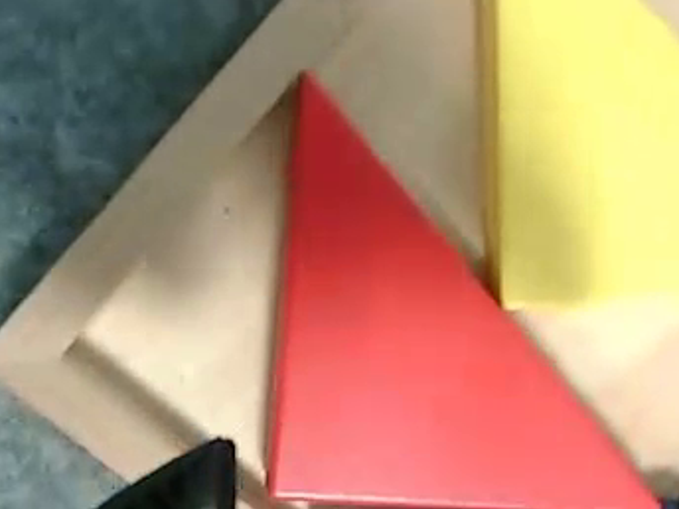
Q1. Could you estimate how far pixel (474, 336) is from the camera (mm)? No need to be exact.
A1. 149 millimeters

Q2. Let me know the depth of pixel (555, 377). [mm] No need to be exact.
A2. 152 millimeters

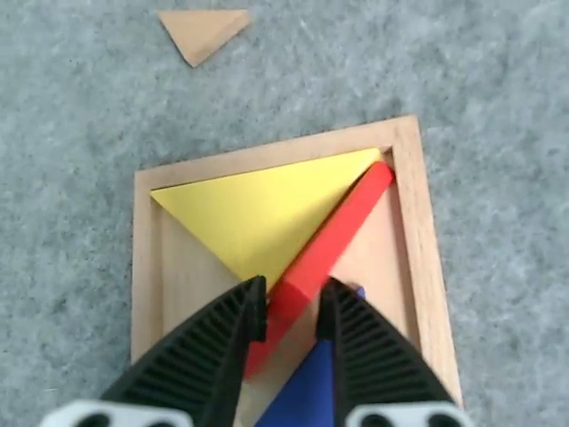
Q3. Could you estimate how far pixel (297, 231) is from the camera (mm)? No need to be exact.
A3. 150 millimeters

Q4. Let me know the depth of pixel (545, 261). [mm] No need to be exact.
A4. 131 millimeters

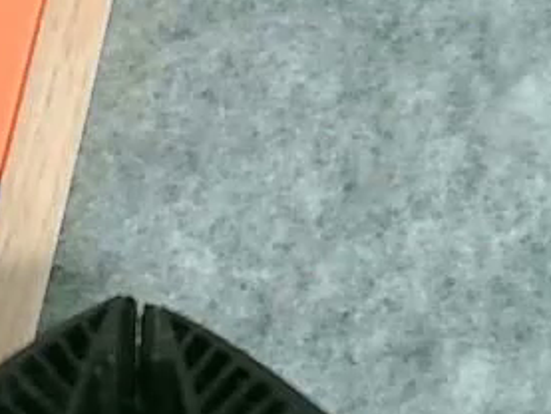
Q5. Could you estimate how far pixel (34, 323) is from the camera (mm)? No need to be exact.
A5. 138 millimeters

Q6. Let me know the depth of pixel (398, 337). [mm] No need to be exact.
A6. 151 millimeters

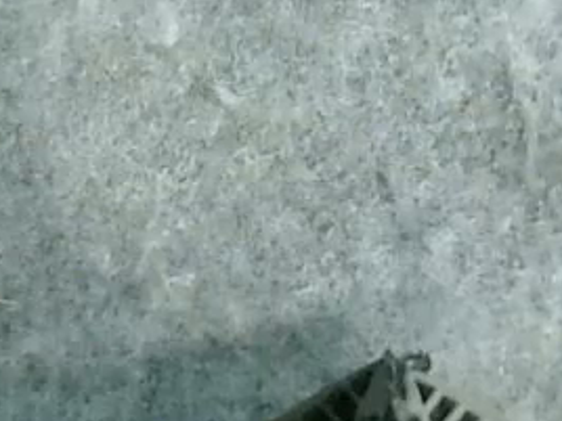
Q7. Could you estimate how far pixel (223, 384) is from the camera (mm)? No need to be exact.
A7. 138 millimeters

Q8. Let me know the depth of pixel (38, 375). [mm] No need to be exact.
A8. 146 millimeters

